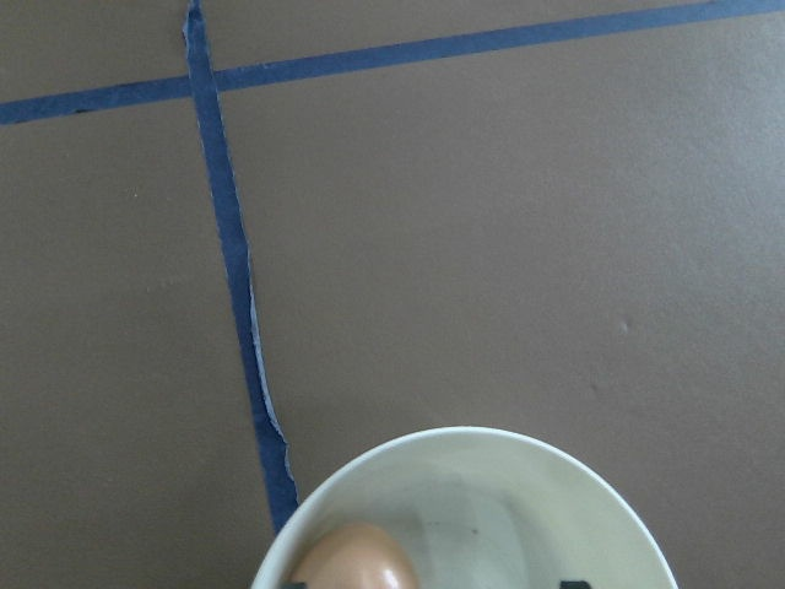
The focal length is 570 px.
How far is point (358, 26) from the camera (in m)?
0.249
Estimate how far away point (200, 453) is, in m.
0.197
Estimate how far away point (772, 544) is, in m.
0.209
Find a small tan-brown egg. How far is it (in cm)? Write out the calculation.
Pixel: (353, 558)
Opposite edges: (304, 555), (405, 555)
Size in pixels = 405 − 304 = 101 px
Actual size ≈ 3.1 cm
Depth = focal length × actual size ÷ size in pixels = 570 × 3.1 ÷ 101 = 17.5 cm
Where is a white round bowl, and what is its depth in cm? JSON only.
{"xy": [466, 458], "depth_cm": 18.3}
